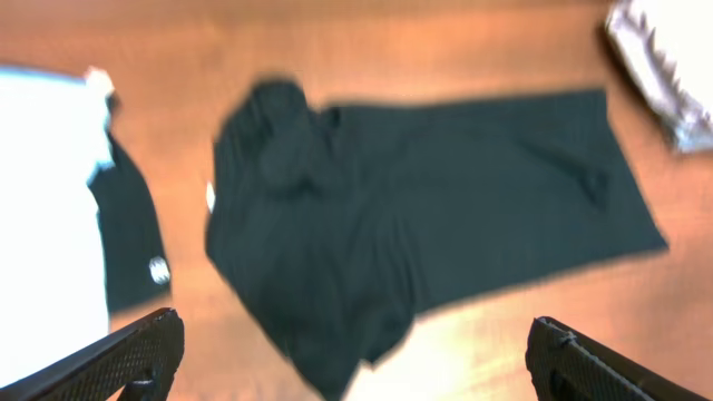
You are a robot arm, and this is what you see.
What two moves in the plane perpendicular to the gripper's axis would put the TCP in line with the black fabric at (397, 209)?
Right 5.4 cm, down 16.3 cm
